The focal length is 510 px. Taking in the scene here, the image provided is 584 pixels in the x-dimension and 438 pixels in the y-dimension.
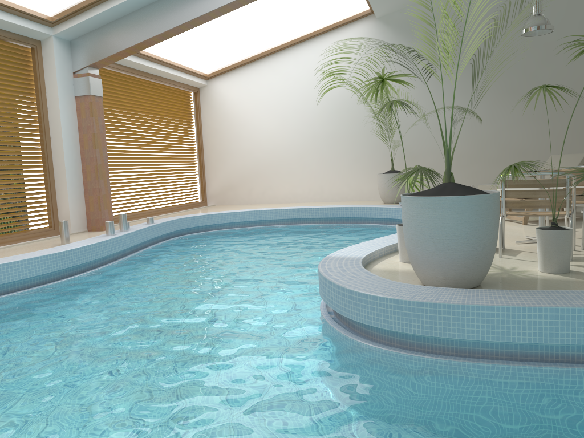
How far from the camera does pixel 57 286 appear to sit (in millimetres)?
5435

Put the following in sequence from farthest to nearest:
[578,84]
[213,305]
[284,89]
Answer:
[284,89] → [578,84] → [213,305]

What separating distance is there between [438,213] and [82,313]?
9.85 feet

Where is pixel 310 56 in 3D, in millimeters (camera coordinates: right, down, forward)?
(439, -3857, 11981)

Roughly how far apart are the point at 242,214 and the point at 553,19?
24.9 feet

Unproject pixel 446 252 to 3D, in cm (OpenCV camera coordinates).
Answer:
(100, 22, 328)

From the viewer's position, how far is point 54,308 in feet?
14.7

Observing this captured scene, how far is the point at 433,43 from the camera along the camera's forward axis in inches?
131

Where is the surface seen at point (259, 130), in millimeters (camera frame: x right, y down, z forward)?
(-799, -2199, 12542)

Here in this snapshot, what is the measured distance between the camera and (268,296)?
4532mm

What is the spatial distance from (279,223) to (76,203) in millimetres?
3807

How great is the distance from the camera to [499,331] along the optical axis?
2754 mm

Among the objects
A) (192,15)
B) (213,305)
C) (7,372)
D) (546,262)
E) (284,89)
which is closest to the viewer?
(7,372)

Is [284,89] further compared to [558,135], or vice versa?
[284,89]

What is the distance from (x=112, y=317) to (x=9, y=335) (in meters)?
0.73

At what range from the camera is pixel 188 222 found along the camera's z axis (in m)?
9.27

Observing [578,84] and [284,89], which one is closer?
[578,84]

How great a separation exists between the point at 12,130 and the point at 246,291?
511cm

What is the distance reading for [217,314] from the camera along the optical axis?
404cm

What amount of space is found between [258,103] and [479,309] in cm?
1043

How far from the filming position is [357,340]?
3266 millimetres

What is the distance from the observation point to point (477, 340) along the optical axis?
280cm

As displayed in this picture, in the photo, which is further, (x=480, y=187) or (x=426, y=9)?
(x=426, y=9)
